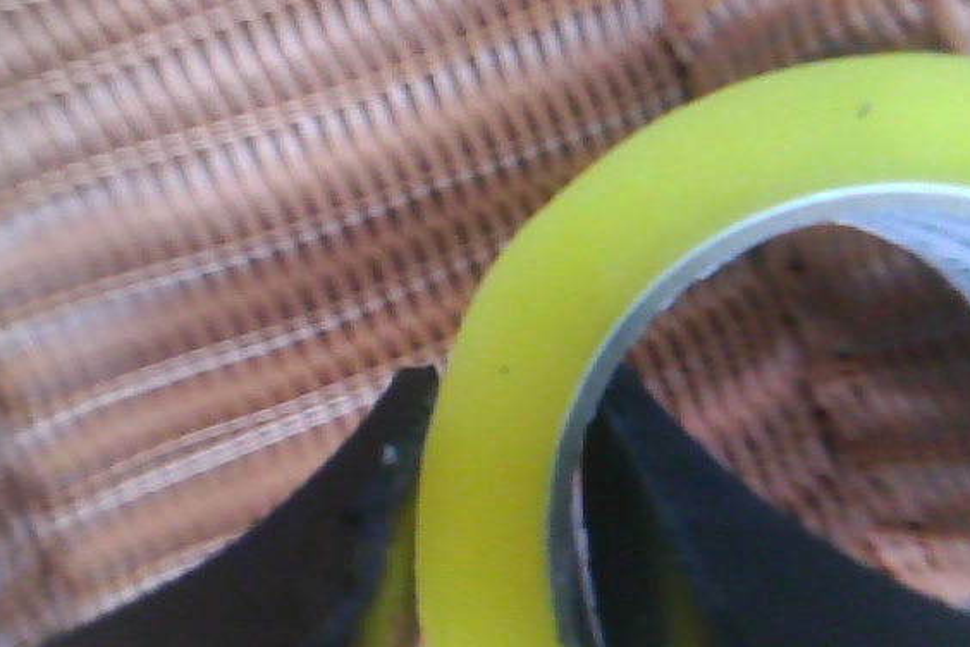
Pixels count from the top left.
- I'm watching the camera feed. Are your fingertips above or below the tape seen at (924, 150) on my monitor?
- below
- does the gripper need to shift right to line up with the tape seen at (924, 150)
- yes
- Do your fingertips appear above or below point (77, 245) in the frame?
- below
